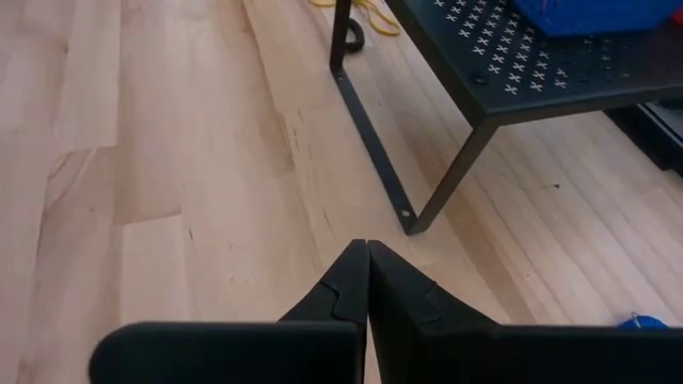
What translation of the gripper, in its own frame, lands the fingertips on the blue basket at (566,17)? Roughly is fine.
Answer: right: 4 inches, then up: 3 inches, then forward: 4 inches
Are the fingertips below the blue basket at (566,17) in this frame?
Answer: yes
